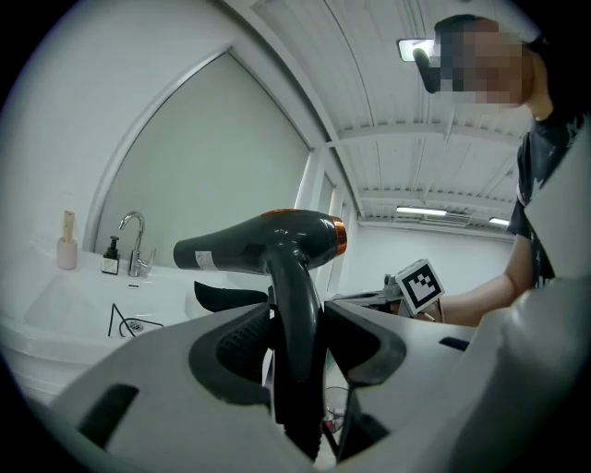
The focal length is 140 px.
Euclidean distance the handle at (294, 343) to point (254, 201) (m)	1.20
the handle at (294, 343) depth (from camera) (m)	0.08
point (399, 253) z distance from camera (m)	3.62
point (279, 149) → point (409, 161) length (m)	2.31
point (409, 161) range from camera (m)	1.91
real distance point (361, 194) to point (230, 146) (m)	3.25
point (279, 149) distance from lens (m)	1.36
